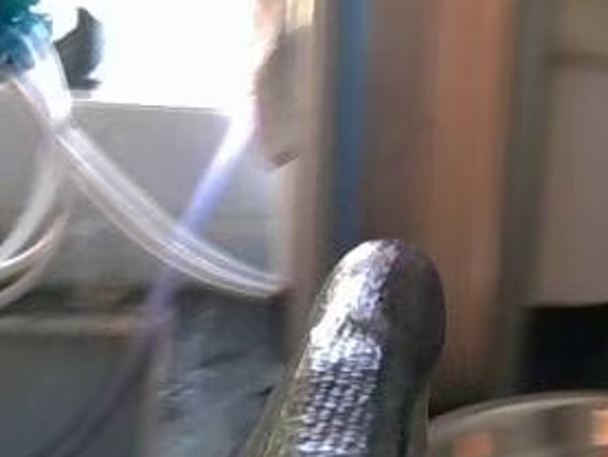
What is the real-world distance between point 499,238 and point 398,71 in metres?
0.084

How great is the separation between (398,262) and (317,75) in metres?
0.291

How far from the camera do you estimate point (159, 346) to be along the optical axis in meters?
0.495

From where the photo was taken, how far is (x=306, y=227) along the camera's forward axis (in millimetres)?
385

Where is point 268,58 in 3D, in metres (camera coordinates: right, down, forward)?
(-0.017, -0.087, 0.456)

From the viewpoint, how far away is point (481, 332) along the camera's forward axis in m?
0.381

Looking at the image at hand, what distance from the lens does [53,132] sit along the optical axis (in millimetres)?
470

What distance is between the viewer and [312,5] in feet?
1.226

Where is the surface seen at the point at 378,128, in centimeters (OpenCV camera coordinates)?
(3.2, -4.2, 36.8)

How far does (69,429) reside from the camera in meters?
0.555

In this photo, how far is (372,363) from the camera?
0.071m

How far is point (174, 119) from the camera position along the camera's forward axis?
23.39 inches

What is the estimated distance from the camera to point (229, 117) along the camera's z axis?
0.590m

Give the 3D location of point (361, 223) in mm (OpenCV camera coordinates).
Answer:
(25, -2, 375)

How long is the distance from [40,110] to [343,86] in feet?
0.545
